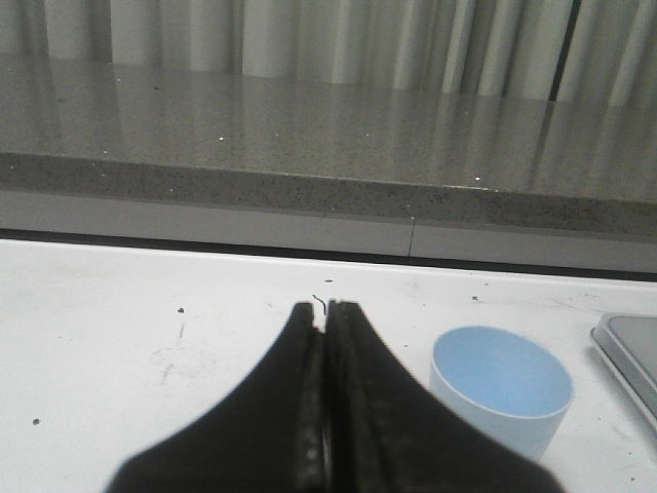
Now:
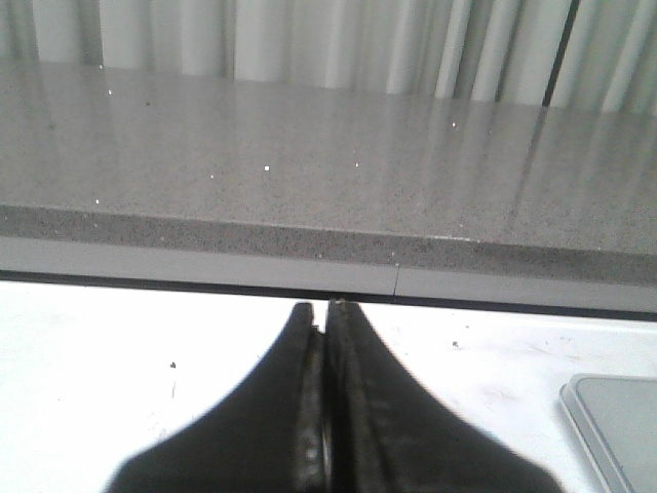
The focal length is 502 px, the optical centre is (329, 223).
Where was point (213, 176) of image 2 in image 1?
[222, 138]
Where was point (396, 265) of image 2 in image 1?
[412, 219]
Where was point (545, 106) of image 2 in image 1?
[552, 100]
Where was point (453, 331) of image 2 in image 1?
[472, 287]
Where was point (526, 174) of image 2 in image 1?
[539, 145]
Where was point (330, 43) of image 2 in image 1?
[337, 39]
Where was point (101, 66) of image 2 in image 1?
[109, 62]
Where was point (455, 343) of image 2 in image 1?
[475, 297]
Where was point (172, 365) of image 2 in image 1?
[180, 310]
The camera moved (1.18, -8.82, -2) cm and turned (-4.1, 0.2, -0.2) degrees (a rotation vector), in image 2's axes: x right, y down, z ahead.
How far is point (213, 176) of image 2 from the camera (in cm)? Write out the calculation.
In image 1: (222, 138)
Lens distortion: small
Without the rotation = (222, 138) rotated by (4.1, -0.2, 0.2) degrees = (219, 100)
Parallax in y = 100 - 176 = -76 px
Pixels from centre = 100 - 223 = -123 px
Depth = (focal length × move down - pixels from centre × move ahead) / parallax = (502 × (-8.82) - (-123) × (-2)) / (-76) = (-4427.64 - 246) / (-76) = -4673.64 / (-76) = 61.5 cm
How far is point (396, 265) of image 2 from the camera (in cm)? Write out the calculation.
In image 1: (412, 219)
Lens distortion: small
Without the rotation = (412, 219) rotated by (4.1, -0.2, 0.2) degrees = (411, 183)
Parallax in y = 183 - 265 = -82 px
Pixels from centre = 183 - 223 = -40 px
Depth = (focal length × move down - pixels from centre × move ahead) / parallax = (502 × (-8.82) - (-40) × (-2)) / (-82) = (-4427.64 - 80) / (-82) = -4507.64 / (-82) = 55.0 cm
